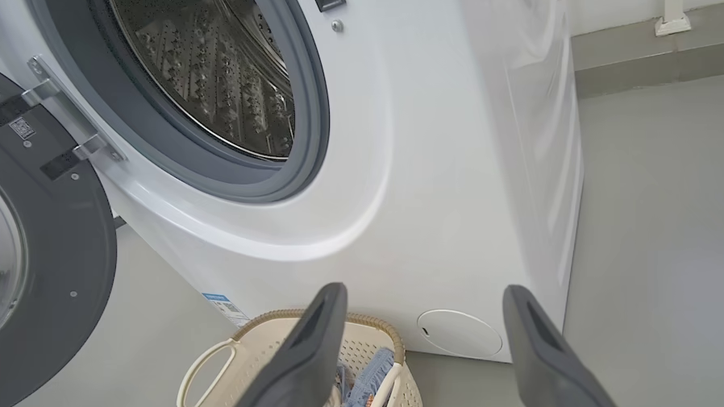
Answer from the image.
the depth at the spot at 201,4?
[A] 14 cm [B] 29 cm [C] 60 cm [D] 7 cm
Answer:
[C] 60 cm
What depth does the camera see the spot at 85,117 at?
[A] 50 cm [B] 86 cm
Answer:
[A] 50 cm
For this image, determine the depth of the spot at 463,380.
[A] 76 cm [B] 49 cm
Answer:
[B] 49 cm
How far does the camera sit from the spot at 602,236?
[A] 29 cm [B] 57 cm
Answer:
[B] 57 cm
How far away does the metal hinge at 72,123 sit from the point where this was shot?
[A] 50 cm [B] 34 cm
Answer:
[A] 50 cm
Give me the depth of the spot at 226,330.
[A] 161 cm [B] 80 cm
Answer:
[B] 80 cm
